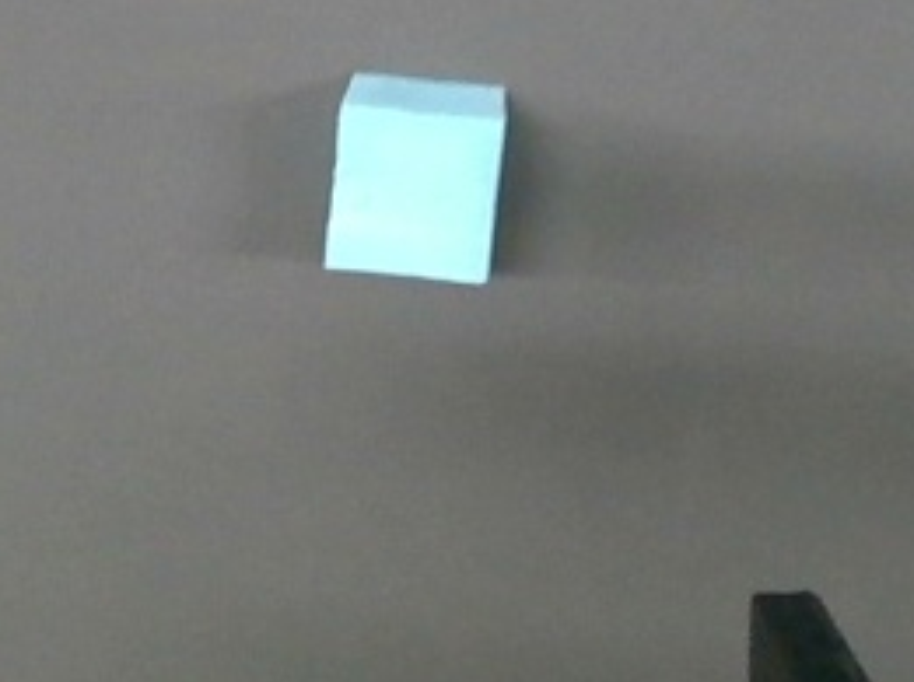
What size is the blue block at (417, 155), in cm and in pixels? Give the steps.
Actual size ≈ 7.1 cm
Opposite edges: (406, 274), (424, 82)
Size in the image = √((424 - 406)² + (274 - 82)²) = 193 px
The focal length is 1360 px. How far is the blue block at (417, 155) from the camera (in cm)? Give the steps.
Distance = focal length × actual size / size in the image = 1360 × 7.1 / 193 = 50.0 cm
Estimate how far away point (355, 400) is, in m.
0.562
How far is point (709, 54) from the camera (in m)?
0.523
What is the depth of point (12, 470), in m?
0.574
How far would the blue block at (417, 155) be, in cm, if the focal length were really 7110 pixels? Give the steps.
Distance = focal length × actual size / size in the image = 7110 × 7.1 / 193 = 261.6 cm
